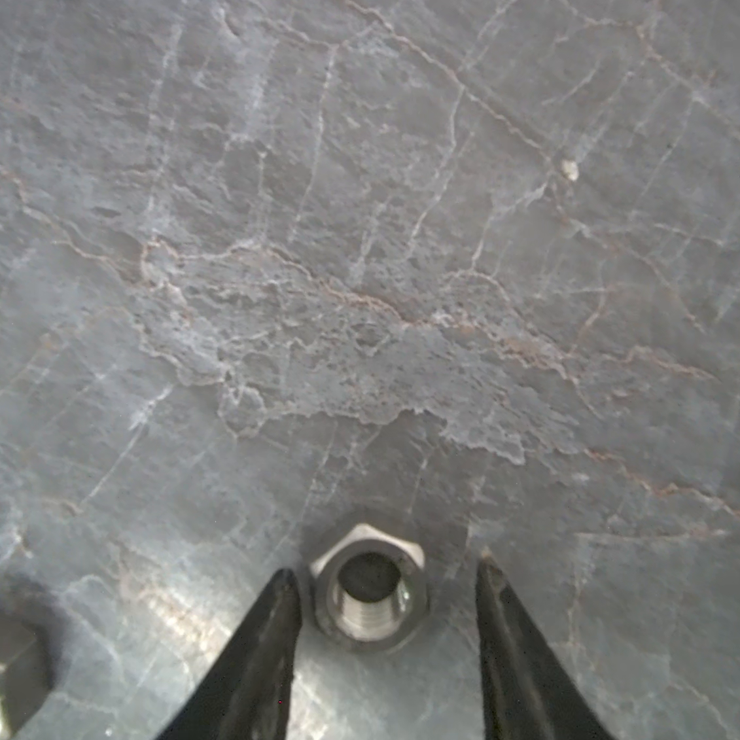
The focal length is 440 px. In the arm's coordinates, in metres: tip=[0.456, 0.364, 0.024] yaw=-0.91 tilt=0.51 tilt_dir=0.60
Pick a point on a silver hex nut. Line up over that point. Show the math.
Silver hex nut: pixel (369, 599)
Going straight down, the gripper lands at: (395, 589)
Offset right in the image ≈ -0.005 m
Offset up in the image ≈ -0.002 m
Image right, in the arm's axes = (cos(yaw), sin(yaw)) = (cos(-0.91), sin(-0.91)) = (0.614, -0.790)
Image up, in the arm's axes = (-sin(yaw), cos(yaw)) = (0.790, 0.614)
Move = offset right × image right + offset up × image up = -0.005 × (0.614, -0.790) + (-0.002) × (0.790, 0.614) = (-0.005, 0.003) m
Target = tip + move = (0.456, 0.364) + (-0.005, 0.003) = (0.451, 0.367) m
Length of the move = √((-0.005)² + 0.003²) = 0.006 m
Lined up already (within 0.02 m)? 0.006 < 0.02, so yes
